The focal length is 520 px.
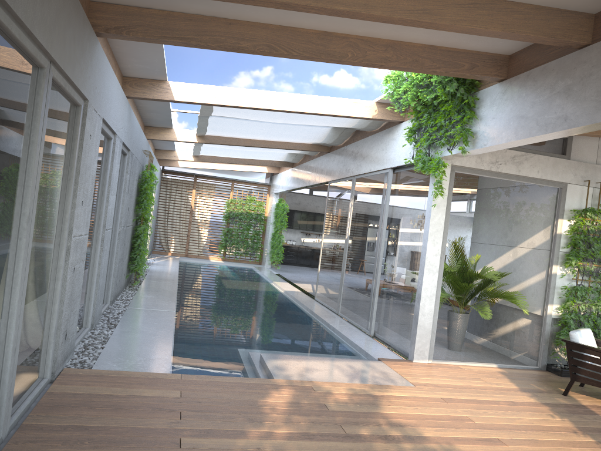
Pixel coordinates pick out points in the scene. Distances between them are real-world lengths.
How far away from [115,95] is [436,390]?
16.2 feet

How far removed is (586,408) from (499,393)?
906mm

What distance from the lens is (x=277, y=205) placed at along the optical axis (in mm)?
19030

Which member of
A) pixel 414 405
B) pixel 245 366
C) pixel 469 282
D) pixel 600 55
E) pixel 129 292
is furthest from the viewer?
pixel 129 292

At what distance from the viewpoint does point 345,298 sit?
984 cm

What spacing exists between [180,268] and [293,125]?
7412mm

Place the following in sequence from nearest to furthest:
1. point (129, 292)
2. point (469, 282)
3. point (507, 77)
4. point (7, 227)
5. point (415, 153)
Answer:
point (7, 227)
point (507, 77)
point (469, 282)
point (415, 153)
point (129, 292)

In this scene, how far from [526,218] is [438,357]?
2285 mm

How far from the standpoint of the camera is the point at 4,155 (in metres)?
2.89

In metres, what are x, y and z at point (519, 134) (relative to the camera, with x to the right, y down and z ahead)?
(2.18, -0.91, 5.20)

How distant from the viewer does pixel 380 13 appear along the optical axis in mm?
3990

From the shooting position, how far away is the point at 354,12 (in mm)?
3950

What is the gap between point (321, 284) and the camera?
38.0 feet

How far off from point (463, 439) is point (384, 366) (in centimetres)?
218

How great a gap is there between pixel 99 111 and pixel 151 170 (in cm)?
595

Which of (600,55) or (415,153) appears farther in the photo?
(415,153)

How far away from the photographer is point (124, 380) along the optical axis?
4.77 m

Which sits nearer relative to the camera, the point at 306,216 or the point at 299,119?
the point at 299,119

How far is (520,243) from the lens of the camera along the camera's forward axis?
7.22 meters

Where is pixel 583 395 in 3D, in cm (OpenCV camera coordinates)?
(336, 202, 620)

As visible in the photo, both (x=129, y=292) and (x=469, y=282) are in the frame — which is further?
(x=129, y=292)

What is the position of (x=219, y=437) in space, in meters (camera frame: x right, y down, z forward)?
(-0.59, 1.54, 3.77)

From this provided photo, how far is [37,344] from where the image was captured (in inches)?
163
